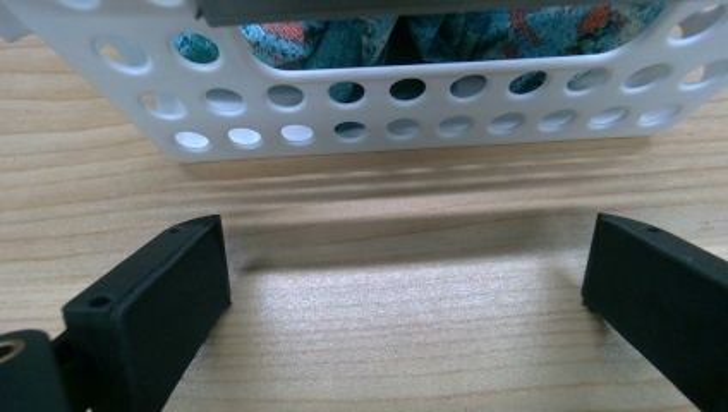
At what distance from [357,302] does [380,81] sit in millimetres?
54

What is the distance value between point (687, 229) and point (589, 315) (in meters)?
0.040

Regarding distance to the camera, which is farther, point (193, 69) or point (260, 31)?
point (260, 31)

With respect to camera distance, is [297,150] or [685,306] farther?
[297,150]

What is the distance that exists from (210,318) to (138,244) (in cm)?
4.2

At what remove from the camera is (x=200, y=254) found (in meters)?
0.073

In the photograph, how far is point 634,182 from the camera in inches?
4.31

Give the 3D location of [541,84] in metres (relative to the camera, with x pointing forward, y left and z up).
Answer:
(0.086, -0.042, 0.028)

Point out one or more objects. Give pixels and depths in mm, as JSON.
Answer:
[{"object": "perforated basket wall", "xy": [412, 103], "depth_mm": 89}, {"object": "cloth", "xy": [344, 38], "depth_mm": 89}]

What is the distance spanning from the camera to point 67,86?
0.128 m

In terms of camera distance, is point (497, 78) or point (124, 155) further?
point (124, 155)

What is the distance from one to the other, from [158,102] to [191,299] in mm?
47

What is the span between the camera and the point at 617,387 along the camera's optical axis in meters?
0.086

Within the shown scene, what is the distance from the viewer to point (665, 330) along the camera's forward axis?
0.216 feet

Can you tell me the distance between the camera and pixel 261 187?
110mm

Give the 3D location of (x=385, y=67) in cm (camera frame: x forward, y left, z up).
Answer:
(7.9, -0.5, 2.9)

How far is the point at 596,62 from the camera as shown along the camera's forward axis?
0.259ft

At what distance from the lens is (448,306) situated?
0.095 metres
